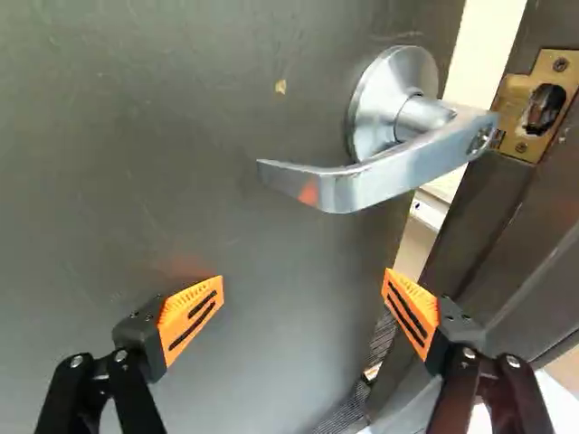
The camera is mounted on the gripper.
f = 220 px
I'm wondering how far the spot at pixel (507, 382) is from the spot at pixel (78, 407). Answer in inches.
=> 6.9in.
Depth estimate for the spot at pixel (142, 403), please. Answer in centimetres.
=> 8.2cm.
